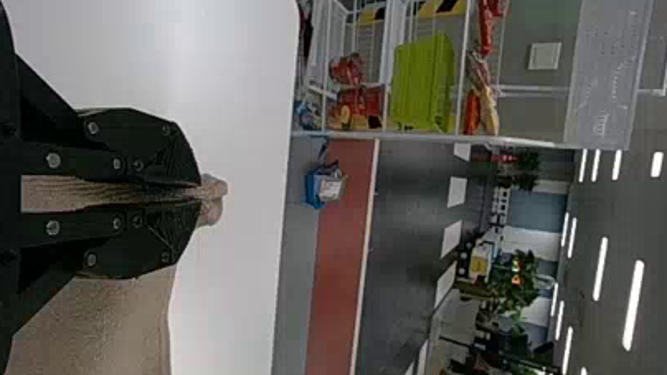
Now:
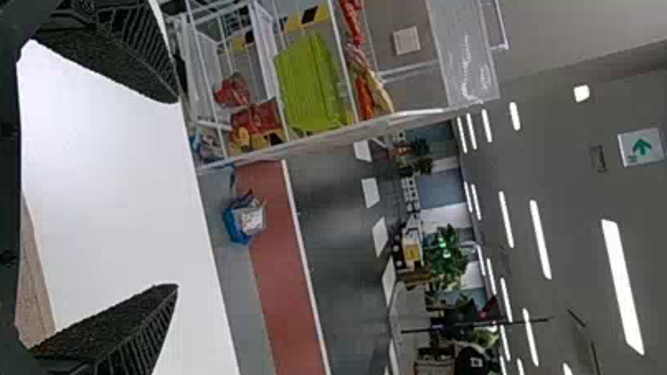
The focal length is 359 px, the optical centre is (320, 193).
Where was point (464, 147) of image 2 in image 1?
[581, 177]
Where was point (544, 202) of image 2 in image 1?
[654, 269]
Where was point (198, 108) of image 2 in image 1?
[313, 73]
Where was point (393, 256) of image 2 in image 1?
[458, 262]
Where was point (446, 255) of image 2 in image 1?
[515, 280]
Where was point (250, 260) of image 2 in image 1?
[317, 223]
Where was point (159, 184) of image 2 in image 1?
[256, 167]
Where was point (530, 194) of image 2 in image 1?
[640, 253]
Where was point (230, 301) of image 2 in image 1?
[288, 253]
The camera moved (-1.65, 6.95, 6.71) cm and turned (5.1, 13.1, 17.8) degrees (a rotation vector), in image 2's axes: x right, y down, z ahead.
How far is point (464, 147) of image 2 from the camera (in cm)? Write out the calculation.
In image 1: (581, 177)
Lens distortion: small
Without the rotation = (581, 177) rotated by (-5.1, -13.1, -17.8) degrees = (461, 151)
Shift in y = 151 − 147 = 4 px, too small to triangulate
Depth ≈ 1015.8 cm
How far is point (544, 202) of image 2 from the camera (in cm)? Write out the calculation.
In image 1: (654, 269)
Lens distortion: small
Without the rotation = (654, 269) rotated by (-5.1, -13.1, -17.8) degrees = (539, 208)
Shift in y = 208 − 202 = 6 px, too small to triangulate
Depth ≈ 520.2 cm
